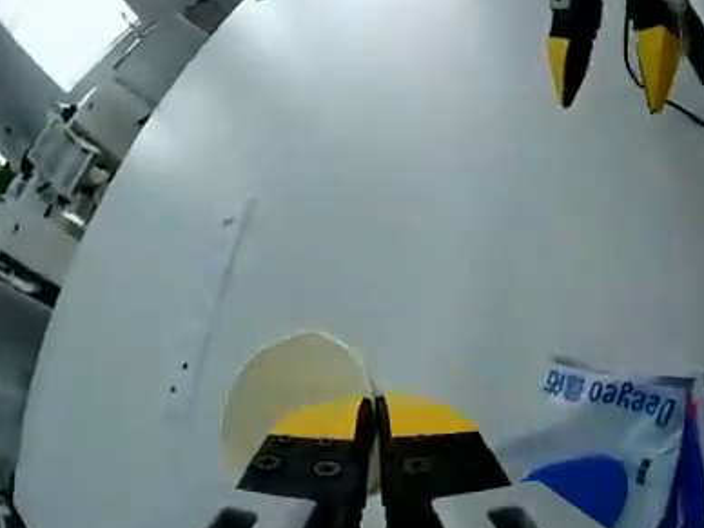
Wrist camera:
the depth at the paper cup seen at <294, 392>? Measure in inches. Approximately 5.4 inches.
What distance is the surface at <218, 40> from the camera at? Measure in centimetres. About 102.2 centimetres from the camera.
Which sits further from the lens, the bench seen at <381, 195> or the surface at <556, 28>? The bench seen at <381, 195> is deeper.
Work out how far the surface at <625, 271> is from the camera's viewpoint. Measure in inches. Its depth is about 9.3 inches.
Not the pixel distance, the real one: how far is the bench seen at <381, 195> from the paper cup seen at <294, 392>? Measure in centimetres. approx 28.0 centimetres
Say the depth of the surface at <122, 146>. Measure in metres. About 2.718 metres.
